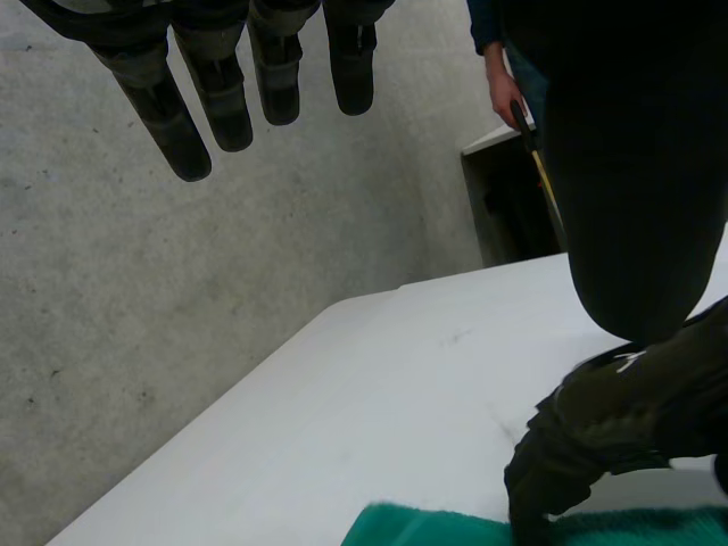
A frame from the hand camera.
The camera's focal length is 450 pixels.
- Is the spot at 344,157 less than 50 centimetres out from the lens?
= No
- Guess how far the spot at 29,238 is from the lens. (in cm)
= 55.6
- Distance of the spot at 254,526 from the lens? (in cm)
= 39.1
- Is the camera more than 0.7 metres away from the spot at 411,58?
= Yes
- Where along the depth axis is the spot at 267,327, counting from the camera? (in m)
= 0.833
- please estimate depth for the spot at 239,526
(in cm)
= 39.9
